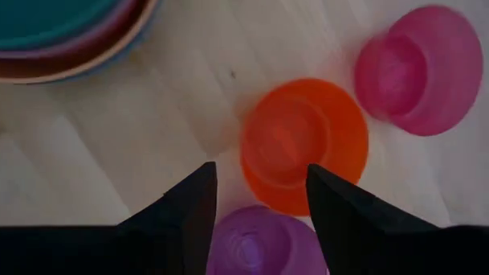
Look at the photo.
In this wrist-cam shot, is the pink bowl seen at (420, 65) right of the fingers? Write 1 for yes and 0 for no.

1

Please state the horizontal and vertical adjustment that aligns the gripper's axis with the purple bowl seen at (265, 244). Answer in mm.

right by 22, down by 151

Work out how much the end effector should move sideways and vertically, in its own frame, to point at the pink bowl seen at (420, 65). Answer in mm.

right by 195, up by 24

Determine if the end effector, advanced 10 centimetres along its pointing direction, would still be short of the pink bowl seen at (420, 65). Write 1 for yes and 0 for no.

1

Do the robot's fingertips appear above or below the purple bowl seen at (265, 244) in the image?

above

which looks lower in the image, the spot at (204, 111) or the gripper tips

the gripper tips

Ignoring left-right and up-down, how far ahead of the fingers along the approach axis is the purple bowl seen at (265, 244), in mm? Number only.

119

